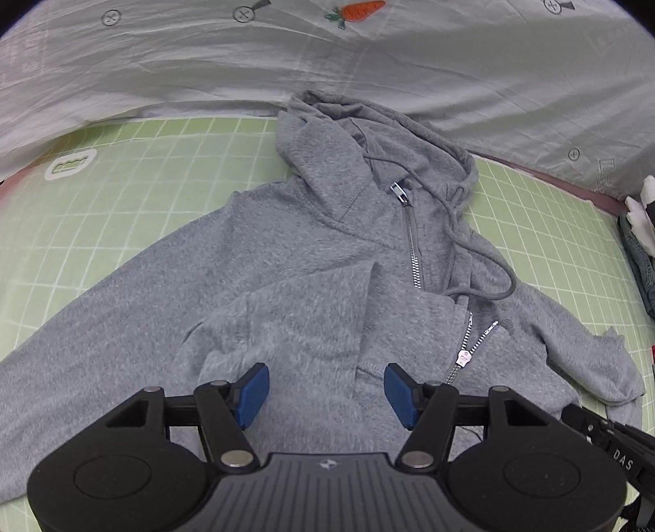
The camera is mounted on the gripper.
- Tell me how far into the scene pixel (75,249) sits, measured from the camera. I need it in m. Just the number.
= 0.239
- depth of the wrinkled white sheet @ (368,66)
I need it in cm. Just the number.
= 32.7
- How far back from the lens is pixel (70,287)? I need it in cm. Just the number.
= 22.1
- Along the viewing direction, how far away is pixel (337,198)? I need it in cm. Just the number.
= 27.3
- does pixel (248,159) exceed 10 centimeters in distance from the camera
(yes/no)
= Yes.
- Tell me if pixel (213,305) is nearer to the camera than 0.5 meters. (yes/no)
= Yes.
